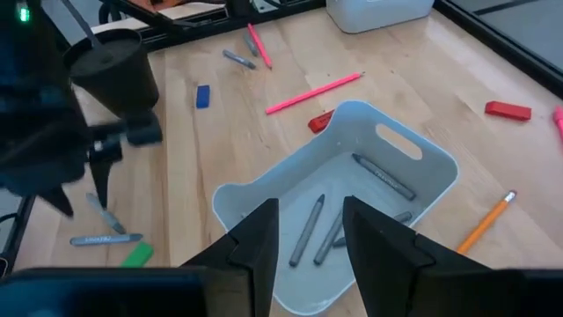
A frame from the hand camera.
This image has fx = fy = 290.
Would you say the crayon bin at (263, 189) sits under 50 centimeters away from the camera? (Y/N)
Y
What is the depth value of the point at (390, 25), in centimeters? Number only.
53.4
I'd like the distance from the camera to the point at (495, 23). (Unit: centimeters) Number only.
192.3
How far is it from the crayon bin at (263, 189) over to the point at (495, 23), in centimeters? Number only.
239.3
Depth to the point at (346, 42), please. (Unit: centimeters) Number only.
51.8
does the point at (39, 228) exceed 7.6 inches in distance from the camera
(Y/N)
Y
